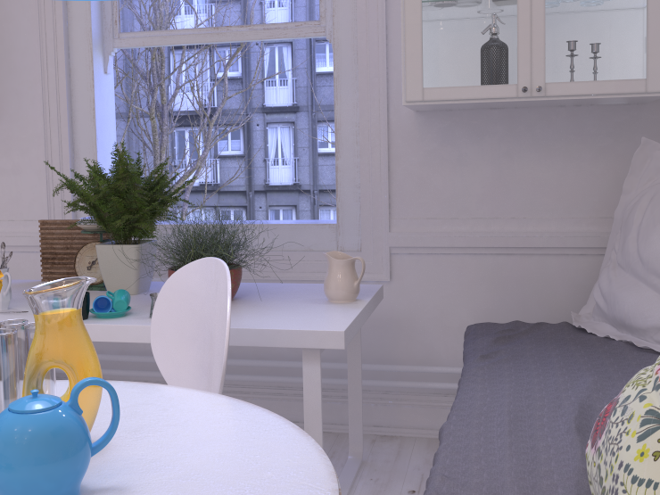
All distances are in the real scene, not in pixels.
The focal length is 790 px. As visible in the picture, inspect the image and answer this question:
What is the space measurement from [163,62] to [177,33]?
1.59 meters

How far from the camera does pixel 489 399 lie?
1.93 metres

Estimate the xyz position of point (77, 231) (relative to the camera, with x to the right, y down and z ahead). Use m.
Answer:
(-0.95, -0.06, 2.97)

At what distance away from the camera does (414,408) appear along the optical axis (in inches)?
122

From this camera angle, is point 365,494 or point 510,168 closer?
point 365,494

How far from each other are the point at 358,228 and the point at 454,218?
0.38 metres

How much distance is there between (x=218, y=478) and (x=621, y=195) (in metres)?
2.01

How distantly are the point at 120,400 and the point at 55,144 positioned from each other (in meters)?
2.08

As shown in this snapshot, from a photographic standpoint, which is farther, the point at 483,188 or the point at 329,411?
the point at 329,411

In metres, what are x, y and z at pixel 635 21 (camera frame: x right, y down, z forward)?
(0.94, -0.69, 2.42)

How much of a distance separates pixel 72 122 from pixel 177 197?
85 centimetres

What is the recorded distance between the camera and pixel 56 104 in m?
3.26

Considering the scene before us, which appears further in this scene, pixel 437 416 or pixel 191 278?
pixel 437 416

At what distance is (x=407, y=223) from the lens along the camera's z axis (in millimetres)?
3025

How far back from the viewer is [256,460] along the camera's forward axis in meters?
1.18

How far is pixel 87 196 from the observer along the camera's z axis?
261 cm

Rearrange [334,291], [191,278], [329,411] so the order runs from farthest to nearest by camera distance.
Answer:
1. [329,411]
2. [334,291]
3. [191,278]

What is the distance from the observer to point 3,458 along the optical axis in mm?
997

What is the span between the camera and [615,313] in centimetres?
248

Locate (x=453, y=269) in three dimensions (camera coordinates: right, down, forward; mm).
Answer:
(468, 84, 3016)

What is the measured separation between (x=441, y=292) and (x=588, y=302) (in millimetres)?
534

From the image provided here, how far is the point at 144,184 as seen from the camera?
108 inches

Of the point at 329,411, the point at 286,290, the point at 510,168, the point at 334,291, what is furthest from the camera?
the point at 329,411
